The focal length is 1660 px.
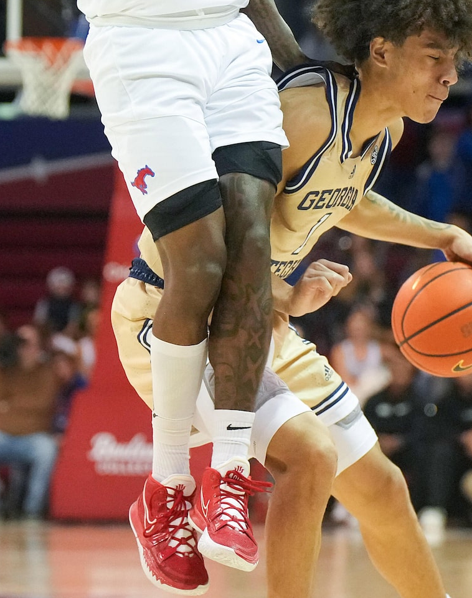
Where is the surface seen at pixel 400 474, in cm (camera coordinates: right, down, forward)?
(45, 48, 456)

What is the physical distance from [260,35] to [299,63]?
19 cm

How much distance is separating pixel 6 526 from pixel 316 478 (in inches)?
293

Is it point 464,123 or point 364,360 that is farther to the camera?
point 464,123

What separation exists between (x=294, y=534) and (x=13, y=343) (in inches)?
321

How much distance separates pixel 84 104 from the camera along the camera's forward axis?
1668 cm

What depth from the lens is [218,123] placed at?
12.9 feet

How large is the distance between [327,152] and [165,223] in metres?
0.57

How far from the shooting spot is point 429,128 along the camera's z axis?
48.8 ft

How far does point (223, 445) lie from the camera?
12.8 ft

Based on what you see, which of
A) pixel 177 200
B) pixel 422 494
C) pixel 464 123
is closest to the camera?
pixel 177 200

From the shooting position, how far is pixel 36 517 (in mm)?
11737

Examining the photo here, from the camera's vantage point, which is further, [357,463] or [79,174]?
[79,174]

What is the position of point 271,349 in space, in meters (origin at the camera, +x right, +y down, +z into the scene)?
(0.09, 0.13, 4.37)

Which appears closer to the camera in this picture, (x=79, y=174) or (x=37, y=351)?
(x=37, y=351)

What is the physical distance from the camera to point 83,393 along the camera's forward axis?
453 inches

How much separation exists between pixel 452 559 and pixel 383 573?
16.1ft

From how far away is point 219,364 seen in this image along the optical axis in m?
3.90

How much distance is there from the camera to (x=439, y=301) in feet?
15.0

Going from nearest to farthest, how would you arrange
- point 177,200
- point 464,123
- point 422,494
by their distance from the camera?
point 177,200, point 422,494, point 464,123

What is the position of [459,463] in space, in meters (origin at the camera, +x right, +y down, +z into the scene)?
(1.49, 1.10, 11.09)

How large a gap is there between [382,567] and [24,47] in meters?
7.61

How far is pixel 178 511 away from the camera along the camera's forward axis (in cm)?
394
